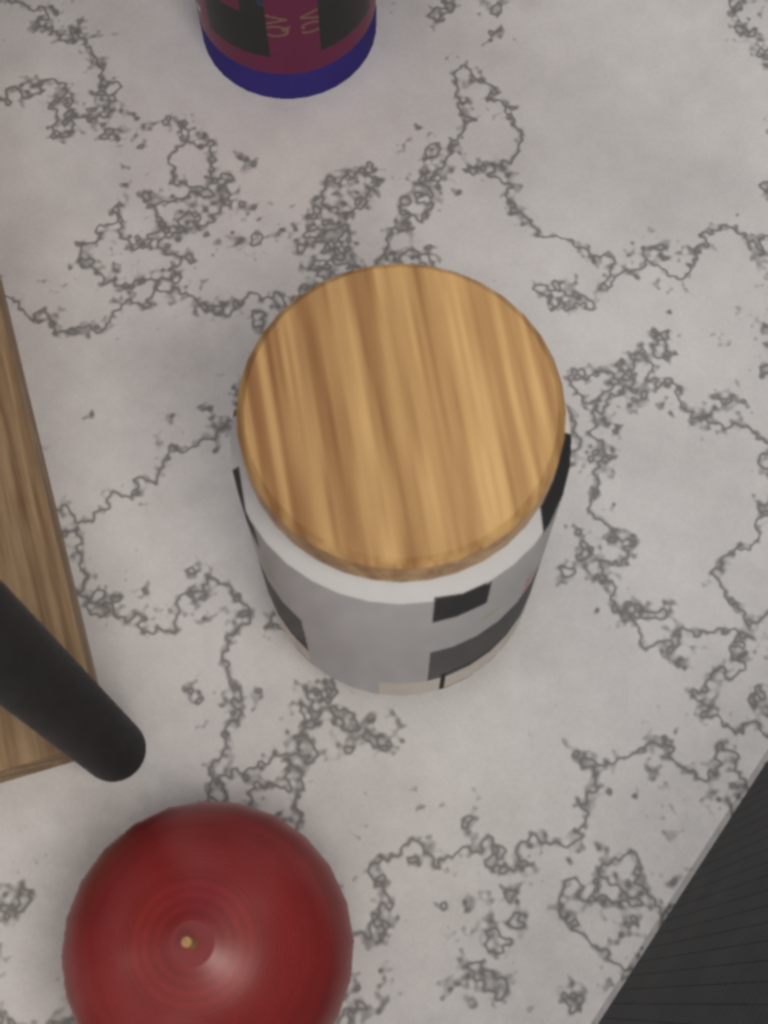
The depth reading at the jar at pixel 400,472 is 335 millimeters.
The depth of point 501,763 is 448 millimeters.
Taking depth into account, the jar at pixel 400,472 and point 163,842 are 121 millimeters apart.
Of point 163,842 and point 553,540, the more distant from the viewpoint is point 553,540.
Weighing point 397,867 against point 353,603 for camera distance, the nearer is point 353,603.
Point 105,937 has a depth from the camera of 369 millimeters.
